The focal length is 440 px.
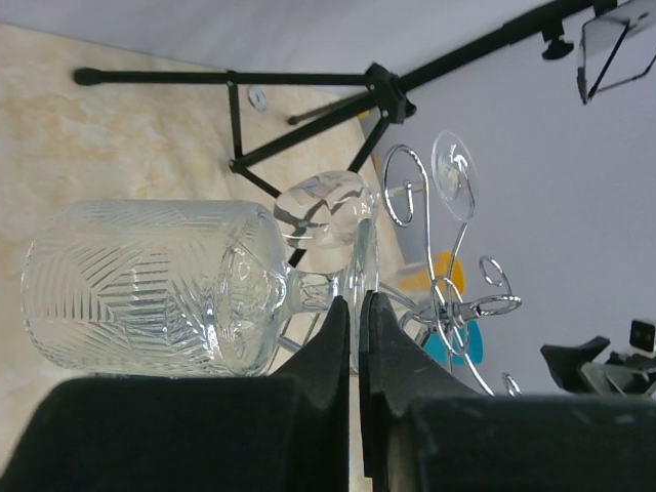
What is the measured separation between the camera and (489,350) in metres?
1.01

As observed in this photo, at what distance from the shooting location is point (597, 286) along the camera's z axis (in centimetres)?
85.5

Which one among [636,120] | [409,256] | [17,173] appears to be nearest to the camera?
[17,173]

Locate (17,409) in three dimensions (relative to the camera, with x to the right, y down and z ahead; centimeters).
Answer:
(-24.7, 13.1, 37.2)

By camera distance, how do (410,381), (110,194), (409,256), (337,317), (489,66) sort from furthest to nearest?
(409,256) > (489,66) > (110,194) > (337,317) > (410,381)

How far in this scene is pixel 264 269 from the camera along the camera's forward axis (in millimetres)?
134

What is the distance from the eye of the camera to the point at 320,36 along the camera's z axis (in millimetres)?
666

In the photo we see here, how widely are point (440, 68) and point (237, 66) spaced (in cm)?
35.6

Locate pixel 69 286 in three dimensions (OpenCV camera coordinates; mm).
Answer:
(-70, 11, 126)

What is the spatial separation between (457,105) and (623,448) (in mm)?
1005

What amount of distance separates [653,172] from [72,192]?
913 millimetres

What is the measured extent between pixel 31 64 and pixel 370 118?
686mm

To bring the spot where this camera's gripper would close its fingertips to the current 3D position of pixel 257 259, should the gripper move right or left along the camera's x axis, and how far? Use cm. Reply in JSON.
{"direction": "left", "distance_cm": 3.3}

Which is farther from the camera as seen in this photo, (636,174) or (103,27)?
(636,174)

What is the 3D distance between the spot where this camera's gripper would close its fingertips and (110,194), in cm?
41.6

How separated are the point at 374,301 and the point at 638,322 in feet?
2.13

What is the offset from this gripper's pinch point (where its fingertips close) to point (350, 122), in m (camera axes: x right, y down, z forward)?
(0.037, -0.287, 0.812)

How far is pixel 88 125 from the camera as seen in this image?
0.48m

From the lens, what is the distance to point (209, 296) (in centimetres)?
12.3

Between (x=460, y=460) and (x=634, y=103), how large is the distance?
3.166 ft

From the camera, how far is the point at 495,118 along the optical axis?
907mm

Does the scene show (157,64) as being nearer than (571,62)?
Yes

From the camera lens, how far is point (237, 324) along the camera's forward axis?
0.421 feet

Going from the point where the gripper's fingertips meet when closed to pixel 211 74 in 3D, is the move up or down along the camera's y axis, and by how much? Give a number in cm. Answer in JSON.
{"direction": "up", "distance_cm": 19.9}

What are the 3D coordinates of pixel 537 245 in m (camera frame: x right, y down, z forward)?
(0.446, -0.001, 0.907)

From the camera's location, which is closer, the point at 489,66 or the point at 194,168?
the point at 194,168

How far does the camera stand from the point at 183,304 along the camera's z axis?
122mm
